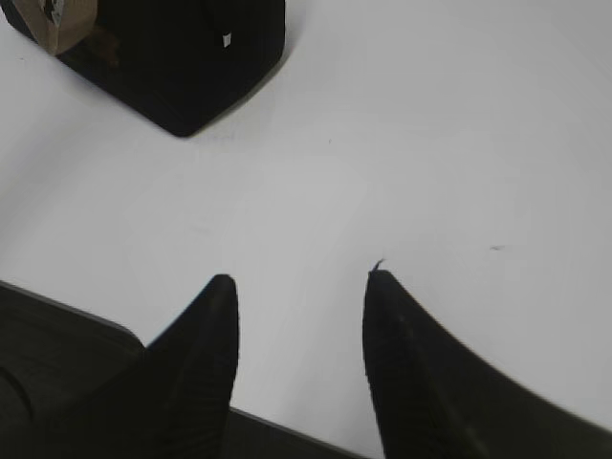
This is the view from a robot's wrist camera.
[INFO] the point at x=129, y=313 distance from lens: 33 cm.
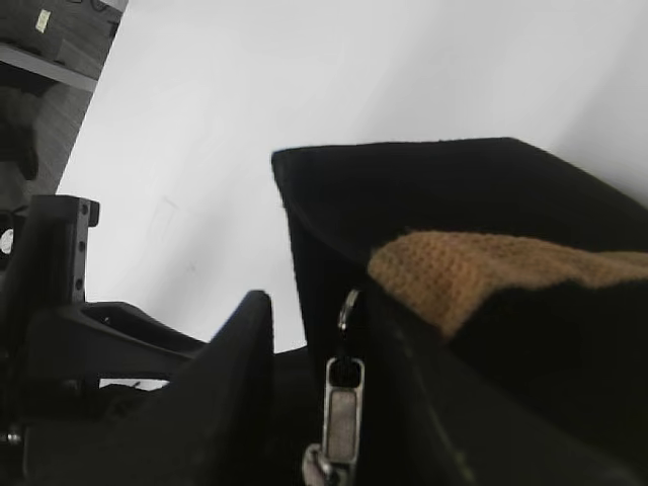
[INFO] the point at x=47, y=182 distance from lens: 219 cm.
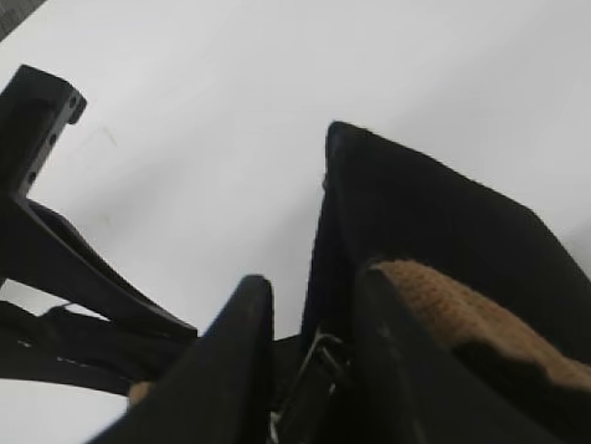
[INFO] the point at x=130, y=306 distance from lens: 22 cm.
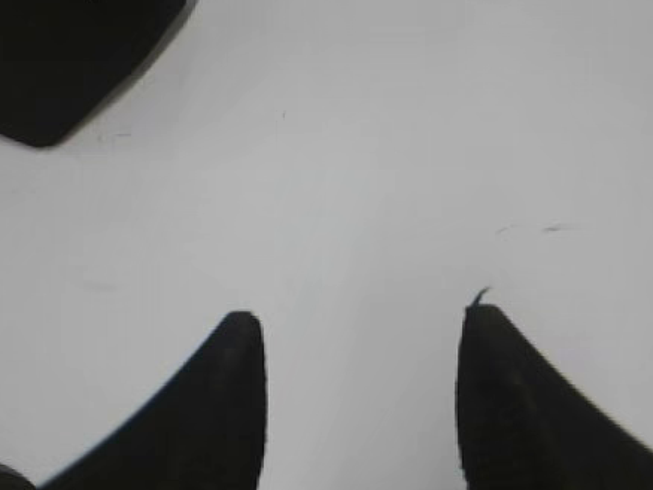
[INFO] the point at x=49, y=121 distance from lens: 40 cm.
